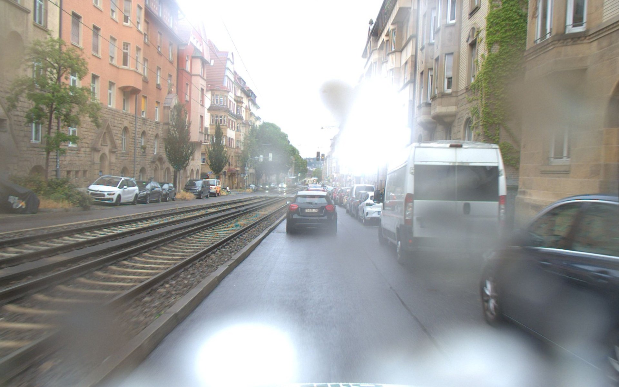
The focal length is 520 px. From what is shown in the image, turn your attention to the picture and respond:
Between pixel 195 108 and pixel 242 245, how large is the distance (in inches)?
2175

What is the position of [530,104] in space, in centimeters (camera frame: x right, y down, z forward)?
(699, -263, 1681)

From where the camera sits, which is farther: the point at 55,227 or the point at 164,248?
the point at 55,227

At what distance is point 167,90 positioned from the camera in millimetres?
55421

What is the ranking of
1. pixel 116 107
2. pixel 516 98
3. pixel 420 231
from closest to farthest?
pixel 420 231
pixel 516 98
pixel 116 107

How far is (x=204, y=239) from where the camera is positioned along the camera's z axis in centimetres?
1614

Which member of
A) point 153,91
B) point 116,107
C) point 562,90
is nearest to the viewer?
point 562,90

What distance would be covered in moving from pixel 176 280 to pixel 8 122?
915 inches

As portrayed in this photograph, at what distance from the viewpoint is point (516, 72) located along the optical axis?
69.3 ft

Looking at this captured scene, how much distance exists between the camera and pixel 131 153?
1782 inches

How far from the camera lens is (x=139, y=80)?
43877 mm

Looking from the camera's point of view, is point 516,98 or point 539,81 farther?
point 516,98

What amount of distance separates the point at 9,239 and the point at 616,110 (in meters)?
14.6

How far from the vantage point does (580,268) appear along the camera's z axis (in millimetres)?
4189

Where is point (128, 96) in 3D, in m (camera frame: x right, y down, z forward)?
(-16.05, -7.71, 44.81)

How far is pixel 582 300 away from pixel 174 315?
411cm

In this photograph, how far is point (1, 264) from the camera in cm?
900

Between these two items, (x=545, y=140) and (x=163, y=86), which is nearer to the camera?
(x=545, y=140)

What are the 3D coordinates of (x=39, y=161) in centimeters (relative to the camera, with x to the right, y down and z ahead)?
(-1609, -162, 3040)

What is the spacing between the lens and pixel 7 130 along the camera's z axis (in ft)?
88.0

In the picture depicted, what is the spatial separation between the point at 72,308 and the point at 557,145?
1392cm

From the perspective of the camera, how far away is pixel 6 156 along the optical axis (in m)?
26.9

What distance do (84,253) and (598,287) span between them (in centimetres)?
935
